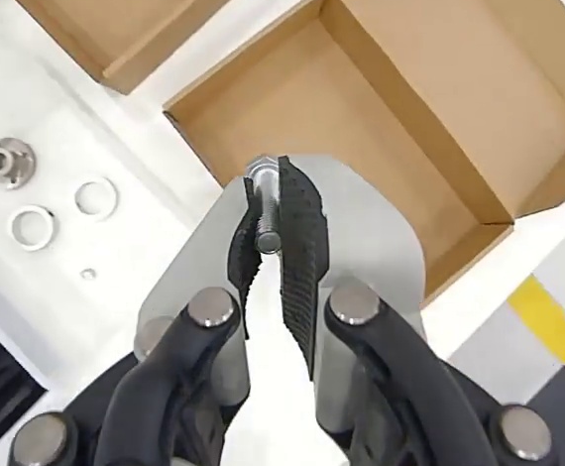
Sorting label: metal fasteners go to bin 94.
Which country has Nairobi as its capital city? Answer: Kenya
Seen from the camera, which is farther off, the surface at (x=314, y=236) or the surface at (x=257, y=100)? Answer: the surface at (x=257, y=100)
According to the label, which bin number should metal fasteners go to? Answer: Metal fasteners should go to bin 94.
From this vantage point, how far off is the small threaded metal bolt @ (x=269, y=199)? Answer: ~4.9 inches
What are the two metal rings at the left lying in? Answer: A white tray
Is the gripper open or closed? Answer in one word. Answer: Closed
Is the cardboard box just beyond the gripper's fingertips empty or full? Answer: The cardboard box looks empty.
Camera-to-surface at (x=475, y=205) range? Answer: ~20.7 inches
